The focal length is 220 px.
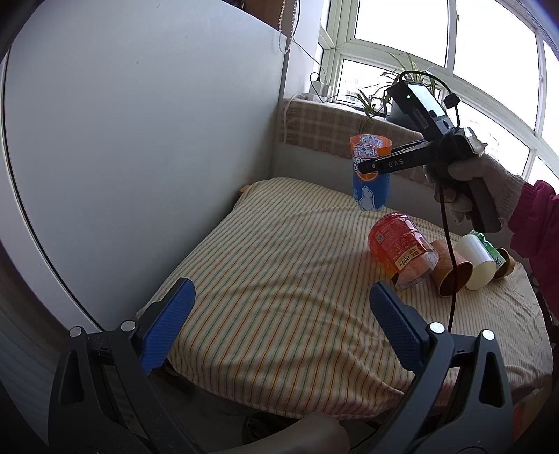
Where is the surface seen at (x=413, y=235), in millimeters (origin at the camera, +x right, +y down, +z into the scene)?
(179, 19, 251)

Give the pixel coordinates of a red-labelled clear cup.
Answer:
[402,248]

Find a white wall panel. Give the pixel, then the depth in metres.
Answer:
(140, 140), 0.211 metres

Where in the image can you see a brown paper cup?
(451, 272)

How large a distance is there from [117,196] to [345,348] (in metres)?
0.312

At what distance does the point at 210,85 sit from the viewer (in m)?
0.285

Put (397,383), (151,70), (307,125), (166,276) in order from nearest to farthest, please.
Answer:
(397,383), (151,70), (166,276), (307,125)

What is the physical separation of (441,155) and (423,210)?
440mm

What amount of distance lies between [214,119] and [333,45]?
1.035 metres

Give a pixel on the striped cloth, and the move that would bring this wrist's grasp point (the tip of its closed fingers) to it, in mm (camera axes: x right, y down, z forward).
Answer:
(280, 279), offset (0, 37, 130)

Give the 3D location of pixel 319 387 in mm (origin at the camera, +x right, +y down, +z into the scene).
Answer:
(37, 156, 157)

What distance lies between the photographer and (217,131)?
35.5 cm

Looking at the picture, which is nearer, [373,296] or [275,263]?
[373,296]

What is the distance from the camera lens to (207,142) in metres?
0.342

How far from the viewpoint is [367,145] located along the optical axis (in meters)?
0.280

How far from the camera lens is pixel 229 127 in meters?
0.386

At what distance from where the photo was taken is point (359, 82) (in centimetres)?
101.9

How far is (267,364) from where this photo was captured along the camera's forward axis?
0.172 meters

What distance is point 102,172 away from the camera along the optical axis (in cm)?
17.4

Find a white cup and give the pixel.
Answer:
(477, 260)

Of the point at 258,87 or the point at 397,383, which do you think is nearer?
the point at 397,383

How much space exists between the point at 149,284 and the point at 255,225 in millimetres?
208
